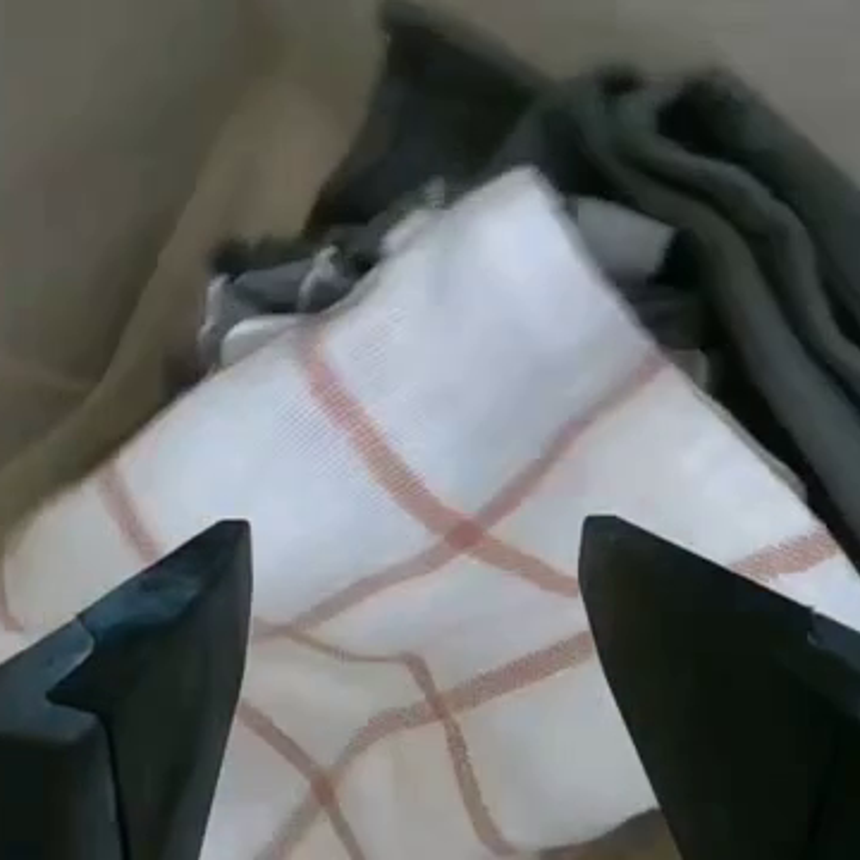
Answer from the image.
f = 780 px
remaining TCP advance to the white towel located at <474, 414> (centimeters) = 7.5
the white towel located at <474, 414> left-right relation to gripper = right
